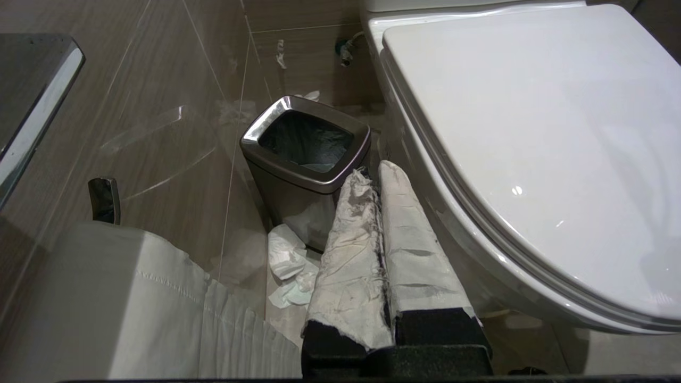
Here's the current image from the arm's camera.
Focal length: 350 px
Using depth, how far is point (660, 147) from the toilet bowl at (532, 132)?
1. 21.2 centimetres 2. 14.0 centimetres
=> 2.
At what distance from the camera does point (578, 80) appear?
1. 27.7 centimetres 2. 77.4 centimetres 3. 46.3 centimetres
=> 3.
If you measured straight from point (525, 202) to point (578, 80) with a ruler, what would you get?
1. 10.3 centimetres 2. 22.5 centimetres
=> 2.
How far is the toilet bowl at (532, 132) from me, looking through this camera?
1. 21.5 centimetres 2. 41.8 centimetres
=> 2.
